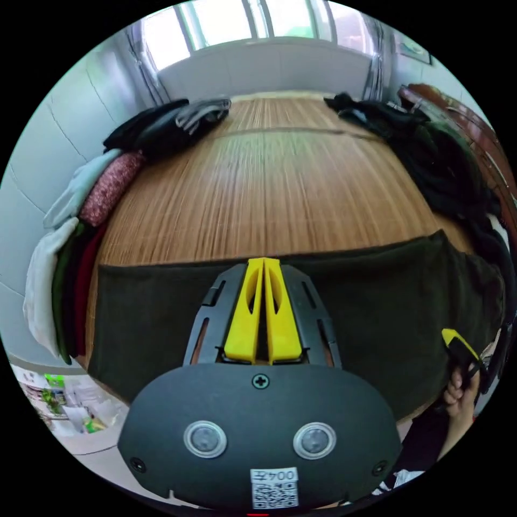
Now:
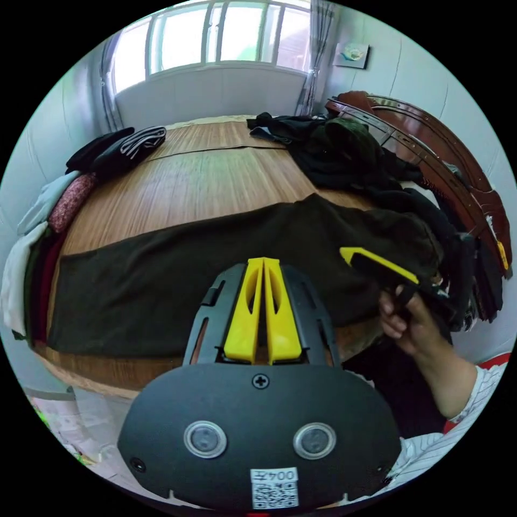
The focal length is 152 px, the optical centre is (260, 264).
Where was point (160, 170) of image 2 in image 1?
[236, 151]
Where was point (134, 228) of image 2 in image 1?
[213, 243]
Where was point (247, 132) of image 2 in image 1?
[333, 113]
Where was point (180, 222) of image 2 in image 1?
[291, 248]
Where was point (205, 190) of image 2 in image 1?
[316, 196]
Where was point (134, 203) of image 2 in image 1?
[205, 198]
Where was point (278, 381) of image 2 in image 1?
on the gripper
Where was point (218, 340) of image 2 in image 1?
on the gripper
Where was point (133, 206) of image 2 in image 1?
[204, 204]
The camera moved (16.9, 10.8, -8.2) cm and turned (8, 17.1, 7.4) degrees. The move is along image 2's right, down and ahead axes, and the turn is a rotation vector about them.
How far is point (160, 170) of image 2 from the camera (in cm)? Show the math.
Match in image 1: (236, 151)
Lens distortion: too large to triangulate
Depth ≈ 45.0 cm
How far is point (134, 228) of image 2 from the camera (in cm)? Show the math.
Match in image 1: (213, 243)
Lens distortion: too large to triangulate
Depth ≈ 31.3 cm
